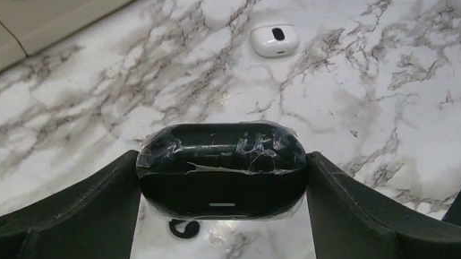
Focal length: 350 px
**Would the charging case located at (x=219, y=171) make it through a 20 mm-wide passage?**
nope

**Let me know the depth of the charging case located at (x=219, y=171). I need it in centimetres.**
13.0 cm

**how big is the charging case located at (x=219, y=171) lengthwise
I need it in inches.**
2.5 in

